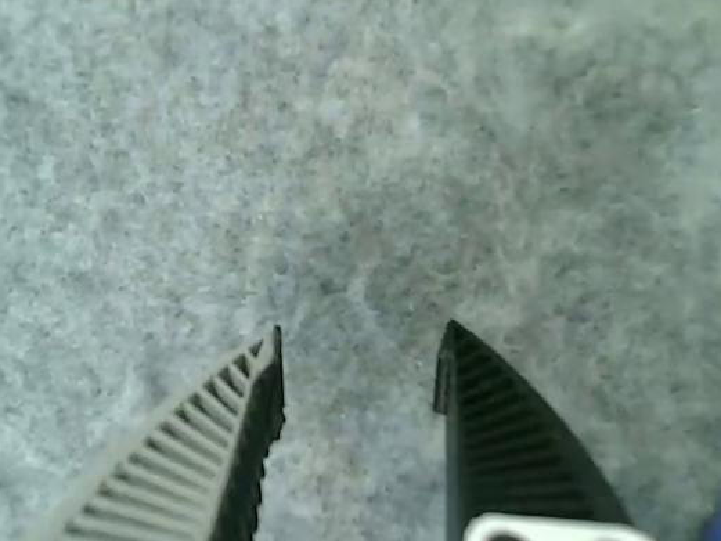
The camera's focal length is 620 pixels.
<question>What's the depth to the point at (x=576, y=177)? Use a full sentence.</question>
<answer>Relative to the camera, the point at (x=576, y=177) sits at a depth of 12.6 centimetres.</answer>
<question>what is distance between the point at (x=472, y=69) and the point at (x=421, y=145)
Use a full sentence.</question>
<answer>A straight line from the point at (x=472, y=69) to the point at (x=421, y=145) would be 1.7 centimetres long.</answer>
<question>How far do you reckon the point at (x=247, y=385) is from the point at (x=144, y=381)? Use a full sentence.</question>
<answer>From the point at (x=247, y=385) to the point at (x=144, y=381) it is 3.8 centimetres.</answer>
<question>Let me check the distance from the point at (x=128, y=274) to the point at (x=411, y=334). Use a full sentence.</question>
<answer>A straight line from the point at (x=128, y=274) to the point at (x=411, y=334) would be 6.1 centimetres long.</answer>
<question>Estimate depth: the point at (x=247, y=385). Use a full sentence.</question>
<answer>The point at (x=247, y=385) lies at roughly 10.8 centimetres from the camera.</answer>
